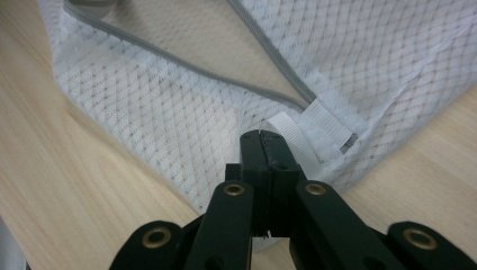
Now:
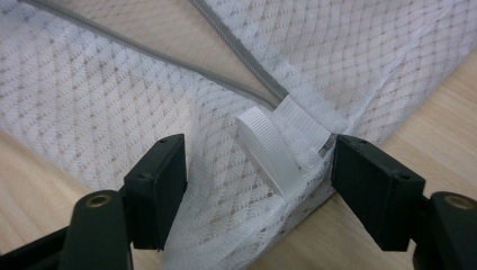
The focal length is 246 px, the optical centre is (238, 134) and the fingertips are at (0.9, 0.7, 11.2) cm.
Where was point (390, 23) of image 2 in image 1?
[411, 38]
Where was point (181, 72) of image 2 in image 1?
[230, 88]
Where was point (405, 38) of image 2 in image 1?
[423, 53]
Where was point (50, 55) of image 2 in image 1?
[135, 77]
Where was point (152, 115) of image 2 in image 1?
[207, 122]
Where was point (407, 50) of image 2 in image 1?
[424, 63]
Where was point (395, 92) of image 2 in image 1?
[410, 101]
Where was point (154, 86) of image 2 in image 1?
[209, 99]
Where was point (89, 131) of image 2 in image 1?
[163, 133]
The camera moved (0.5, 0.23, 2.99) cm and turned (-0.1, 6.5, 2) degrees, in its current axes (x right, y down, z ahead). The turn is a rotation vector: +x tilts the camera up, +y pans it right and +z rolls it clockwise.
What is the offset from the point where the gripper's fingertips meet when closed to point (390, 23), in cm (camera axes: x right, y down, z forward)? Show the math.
Match in image 1: (411, 38)
Lens distortion: small, but there's too little parallax to triangulate reliably
Depth ≈ 13.5 cm
Right of the camera ≈ 8.5 cm
Down from the camera ≈ -6.2 cm
Offset = (right, down, depth) − fingertips = (8.5, -6.2, 13.5) − (0.9, 0.7, 11.2) = (7.6, -6.9, 2.3) cm
Would closing now pinch that exact spot? no
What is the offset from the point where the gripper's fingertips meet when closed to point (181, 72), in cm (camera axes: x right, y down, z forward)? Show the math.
Match in image 1: (230, 88)
Lens distortion: small
With the camera's turn undone = (230, 88) rotated by (0.1, -6.5, -2) degrees = (200, 88)
Parallax in x = 200 − 181 = 19 px
Pixels from centre = 200 − 238 = -38 px
Depth = (focal length × move right − pixels from centre × move ahead) / parallax = (246 × 0.5 − (-38) × 2.99) / 19 = (123 − (-113.62)) / 19 = 236.62 / 19 = 12.5 cm
Right of the camera = (x − centre x) × depth / focal length = (181 − 238) × 12.5 / 246 = -2.9 cm
Down from the camera = (y − centre y) × depth / focal length = (72 − 134) × 12.5 / 246 = -3.2 cm
Offset = (right, down, depth) − fingertips = (-2.9, -3.2, 12.5) − (0.9, 0.7, 11.2) = (-3.8, -3.9, 1.3) cm
Would closing now pinch that exact spot? no
